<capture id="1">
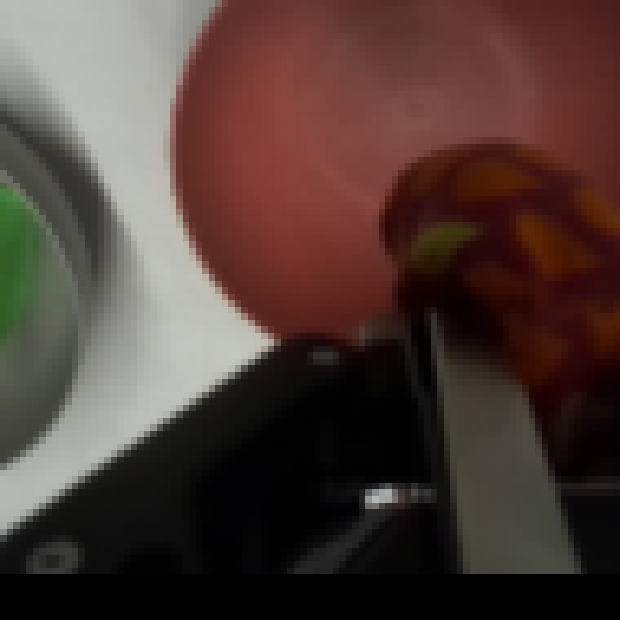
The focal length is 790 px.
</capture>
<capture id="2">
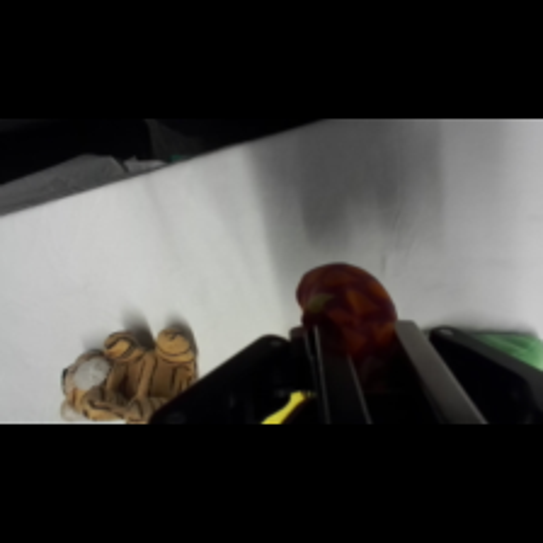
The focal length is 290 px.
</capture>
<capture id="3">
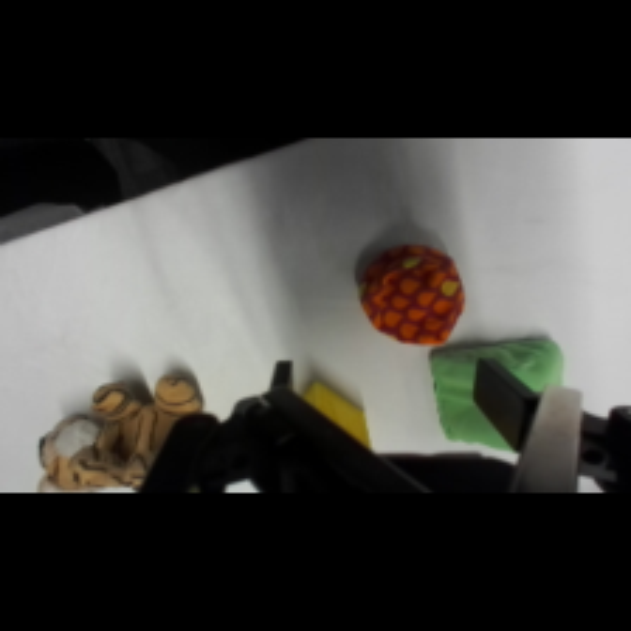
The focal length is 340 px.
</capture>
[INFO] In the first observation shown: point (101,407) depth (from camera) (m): 0.400
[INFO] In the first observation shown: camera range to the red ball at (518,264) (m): 0.112
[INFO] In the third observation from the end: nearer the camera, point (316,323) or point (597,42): point (597,42)
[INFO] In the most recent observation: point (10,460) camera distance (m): 0.327
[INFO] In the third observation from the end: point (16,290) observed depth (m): 0.334
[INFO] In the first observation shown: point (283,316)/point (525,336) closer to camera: point (525,336)
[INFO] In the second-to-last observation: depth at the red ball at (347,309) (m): 0.112
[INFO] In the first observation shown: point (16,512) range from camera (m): 0.439
